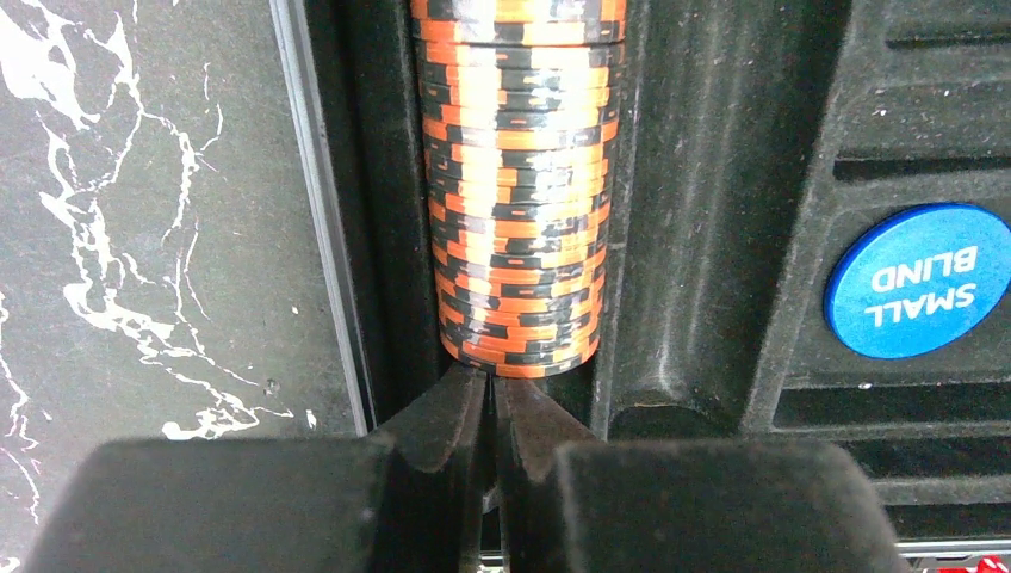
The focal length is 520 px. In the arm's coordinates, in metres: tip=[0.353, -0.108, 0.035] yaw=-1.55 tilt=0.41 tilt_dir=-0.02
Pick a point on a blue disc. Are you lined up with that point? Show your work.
Blue disc: at (917, 283)
Spot straight below the gripper: (487, 332)
Error right in the image ~ 0.121 m
Error up in the image ~ 0.020 m
Image right, in the arm's axes = (cos(yaw), sin(yaw)) = (cos(-1.55), sin(-1.55)) = (0.021, -1.000)
Image up, in the arm's axes = (-sin(yaw), cos(yaw)) = (1.000, 0.021)
Move = error right * image right + error up * image up = 0.121 * (0.021, -1.000) + 0.020 * (1.000, 0.021) = (0.023, -0.121) m
Goal = tip + move = (0.353, -0.108) + (0.023, -0.121) = (0.376, -0.229) m
Length of the move = sqrt(0.023**2 + (-0.121)**2) = 0.123 m
Lined up (within 0.02 m)? 0.123 >= 0.02, so no
